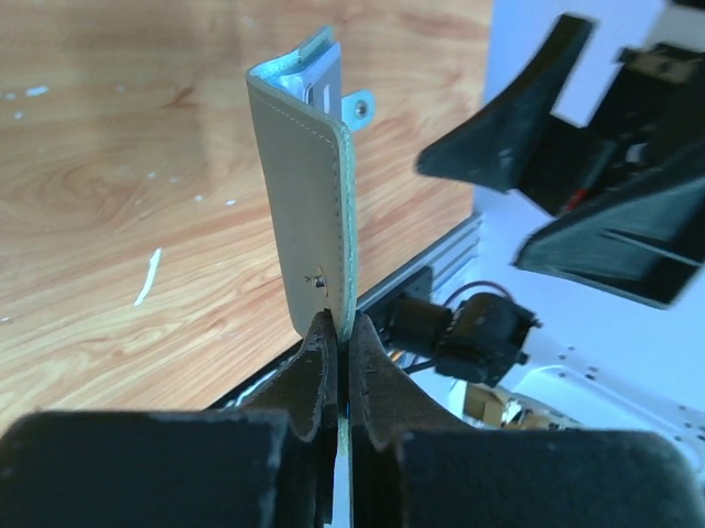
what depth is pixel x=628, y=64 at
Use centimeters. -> 25 centimeters
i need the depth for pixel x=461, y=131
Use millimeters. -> 261 millimeters
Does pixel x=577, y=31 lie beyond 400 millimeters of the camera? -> no
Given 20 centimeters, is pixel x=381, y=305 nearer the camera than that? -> no
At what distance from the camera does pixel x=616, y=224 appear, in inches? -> 8 inches
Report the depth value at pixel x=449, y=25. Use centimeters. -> 52 centimeters
